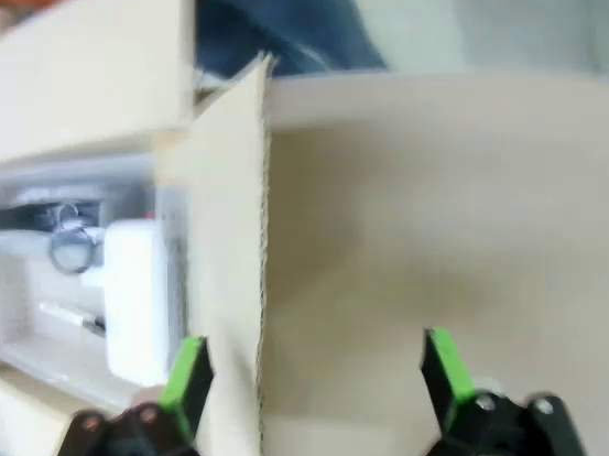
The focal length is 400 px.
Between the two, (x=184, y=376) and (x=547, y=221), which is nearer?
(x=184, y=376)

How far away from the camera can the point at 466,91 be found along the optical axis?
0.285m

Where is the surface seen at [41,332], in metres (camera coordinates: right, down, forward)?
(-0.352, 0.139, 0.441)

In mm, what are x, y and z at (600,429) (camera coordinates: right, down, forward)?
(262, 176, 249)

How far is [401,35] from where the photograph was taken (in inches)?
43.83

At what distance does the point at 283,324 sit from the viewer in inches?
13.21

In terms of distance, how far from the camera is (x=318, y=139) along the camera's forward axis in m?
0.321

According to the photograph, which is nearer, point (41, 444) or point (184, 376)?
point (184, 376)

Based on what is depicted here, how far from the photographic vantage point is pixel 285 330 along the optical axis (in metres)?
0.335

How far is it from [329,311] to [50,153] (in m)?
0.283

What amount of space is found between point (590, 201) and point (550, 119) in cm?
7.2

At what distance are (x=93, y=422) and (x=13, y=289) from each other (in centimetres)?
45.4

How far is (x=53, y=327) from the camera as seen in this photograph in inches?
16.94

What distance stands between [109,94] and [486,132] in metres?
0.284

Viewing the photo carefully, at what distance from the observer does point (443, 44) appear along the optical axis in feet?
3.540

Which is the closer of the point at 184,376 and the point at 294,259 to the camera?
the point at 184,376

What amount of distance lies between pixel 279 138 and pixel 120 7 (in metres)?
0.169

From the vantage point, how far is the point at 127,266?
27.4cm

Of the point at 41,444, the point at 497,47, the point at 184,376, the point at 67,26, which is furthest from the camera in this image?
the point at 497,47

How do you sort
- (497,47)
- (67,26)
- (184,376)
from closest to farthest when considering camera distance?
(184,376) < (67,26) < (497,47)

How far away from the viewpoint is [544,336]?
270mm

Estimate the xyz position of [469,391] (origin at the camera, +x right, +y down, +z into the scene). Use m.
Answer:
(0.047, 0.046, 0.100)

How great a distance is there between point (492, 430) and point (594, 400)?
0.274 meters
